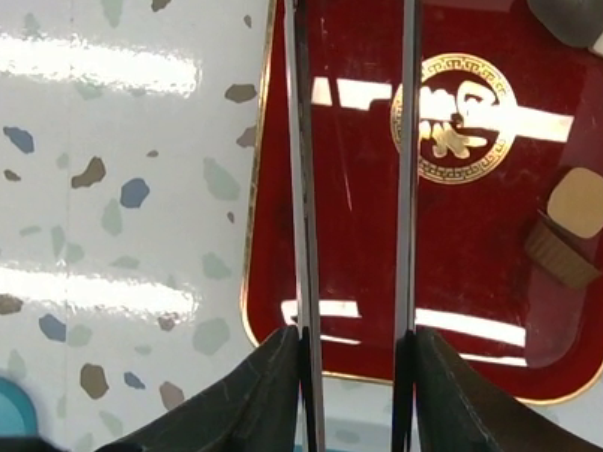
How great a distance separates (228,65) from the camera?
0.883 feet

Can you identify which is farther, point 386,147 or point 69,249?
point 69,249

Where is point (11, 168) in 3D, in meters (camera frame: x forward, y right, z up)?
(0.289, -0.134, 0.026)

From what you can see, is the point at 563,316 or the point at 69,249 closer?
the point at 563,316

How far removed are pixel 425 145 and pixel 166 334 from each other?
153 mm

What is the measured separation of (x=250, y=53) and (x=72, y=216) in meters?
0.113

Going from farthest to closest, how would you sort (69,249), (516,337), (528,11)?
(69,249) → (516,337) → (528,11)

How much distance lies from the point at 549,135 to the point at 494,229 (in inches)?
1.88

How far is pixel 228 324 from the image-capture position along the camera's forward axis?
28.9 cm

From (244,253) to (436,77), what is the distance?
118 millimetres

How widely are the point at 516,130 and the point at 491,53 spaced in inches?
1.38

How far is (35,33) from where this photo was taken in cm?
27.8

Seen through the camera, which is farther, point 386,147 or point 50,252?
point 50,252

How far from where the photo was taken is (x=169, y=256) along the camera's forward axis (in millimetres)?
287

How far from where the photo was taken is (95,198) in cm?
28.7

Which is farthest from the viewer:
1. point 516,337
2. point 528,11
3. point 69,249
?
point 69,249

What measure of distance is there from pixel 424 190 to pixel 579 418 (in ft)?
0.456

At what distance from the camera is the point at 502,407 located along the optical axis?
3.45 inches

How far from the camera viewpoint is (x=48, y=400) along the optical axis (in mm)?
307

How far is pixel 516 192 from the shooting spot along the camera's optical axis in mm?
258

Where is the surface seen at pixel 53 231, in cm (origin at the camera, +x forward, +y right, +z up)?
(29.2, -11.7, -0.3)

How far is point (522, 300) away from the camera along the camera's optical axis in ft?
0.872

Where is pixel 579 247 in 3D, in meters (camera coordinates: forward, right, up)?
(0.254, 0.125, -0.009)
